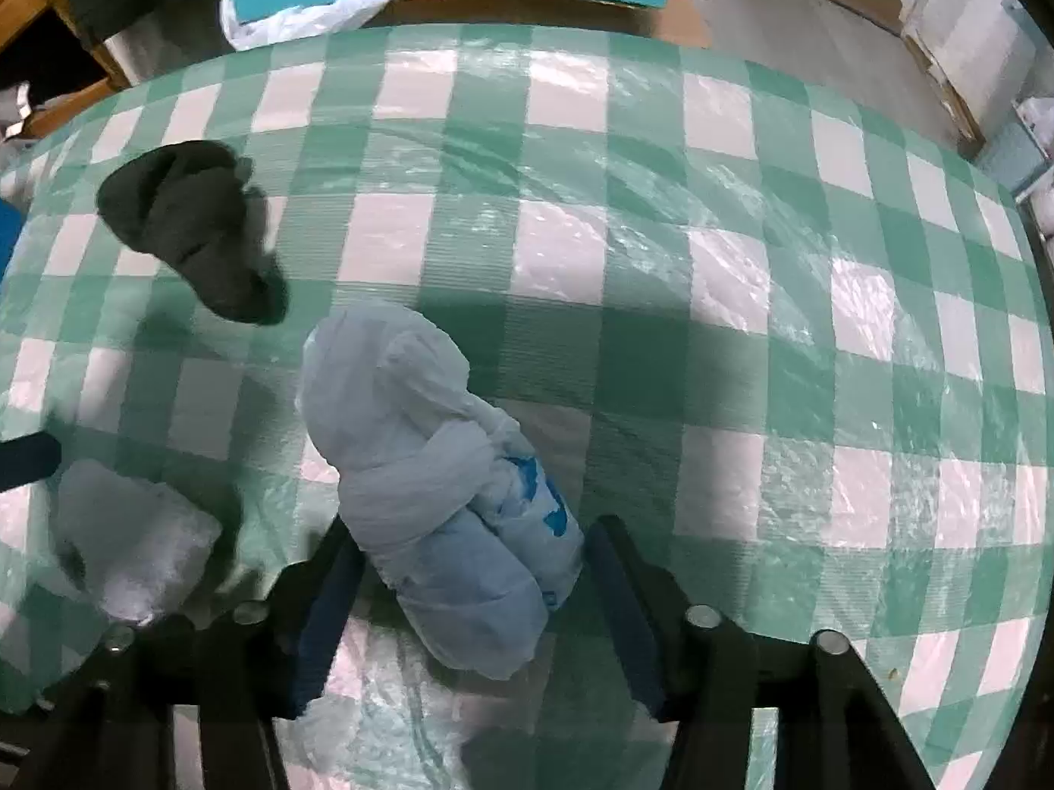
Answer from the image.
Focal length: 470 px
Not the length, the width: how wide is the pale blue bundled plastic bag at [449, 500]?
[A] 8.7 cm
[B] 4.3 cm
[B]
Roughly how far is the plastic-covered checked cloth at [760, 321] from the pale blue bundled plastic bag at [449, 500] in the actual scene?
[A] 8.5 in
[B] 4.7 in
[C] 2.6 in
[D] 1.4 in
[B]
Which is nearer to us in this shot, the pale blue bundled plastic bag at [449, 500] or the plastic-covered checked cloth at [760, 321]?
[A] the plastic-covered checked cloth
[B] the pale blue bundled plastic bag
[B]
